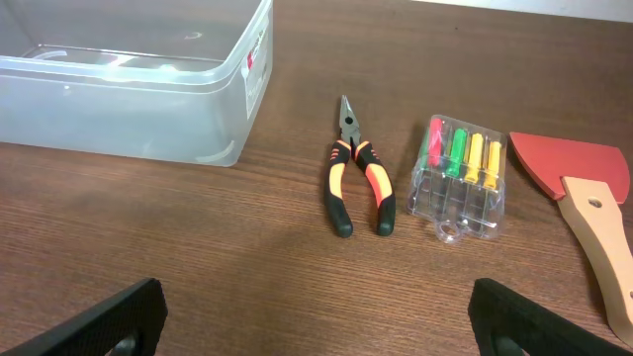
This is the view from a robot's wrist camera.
lateral correction for the wooden handle seen at column 589, row 209:
right
axial distance tip to the wooden handle seen at column 589, row 209 (inches):
5.7
distance, fingertips to the container seen at column 458, row 184 (inches):
8.2
lateral correction for the orange-and-black pliers seen at column 348, row 147:
right
